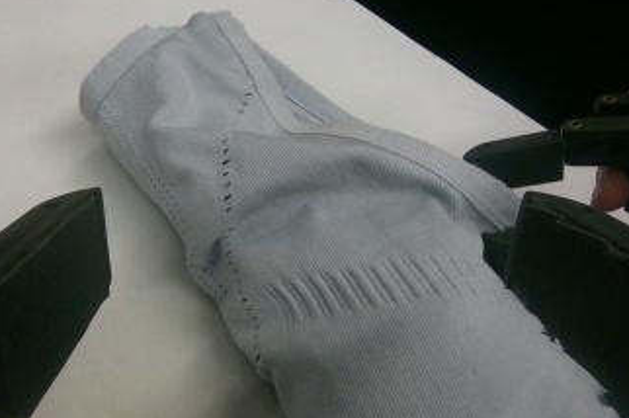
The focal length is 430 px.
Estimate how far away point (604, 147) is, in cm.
17.5
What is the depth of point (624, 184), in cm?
18.0
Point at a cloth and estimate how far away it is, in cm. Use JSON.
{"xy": [321, 241], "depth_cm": 15.0}
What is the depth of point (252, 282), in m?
0.154
